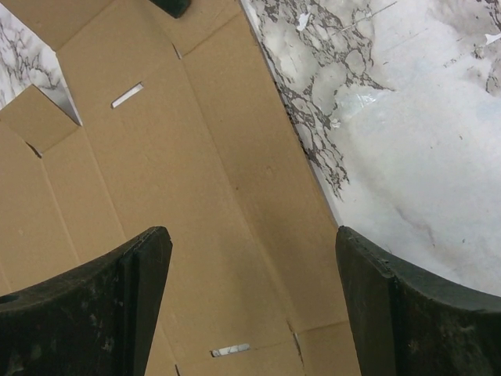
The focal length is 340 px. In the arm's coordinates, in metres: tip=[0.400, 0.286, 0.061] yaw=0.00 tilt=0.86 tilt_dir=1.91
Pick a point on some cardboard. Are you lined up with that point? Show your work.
Cardboard: pixel (182, 160)
Going straight down, the gripper lands at: (282, 218)
Gap right in the picture ≈ -0.065 m
Gap up in the picture ≈ 0.033 m
Picture right, in the arm's axes = (cos(yaw), sin(yaw)) = (cos(0.00), sin(0.00)) = (1.000, 0.000)
Picture up, in the arm's axes = (-sin(yaw), cos(yaw)) = (0.000, 1.000)
Move = gap right · picture right + gap up · picture up = -0.065 · (1.000, 0.000) + 0.033 · (0.000, 1.000) = (-0.065, 0.033) m
Target = tip + move = (0.400, 0.286) + (-0.065, 0.033) = (0.335, 0.319) m
Distance to move = √((-0.065)² + 0.033²) = 0.073 m
Lined up (within 0.02 m)? 0.073 ≥ 0.02, so no
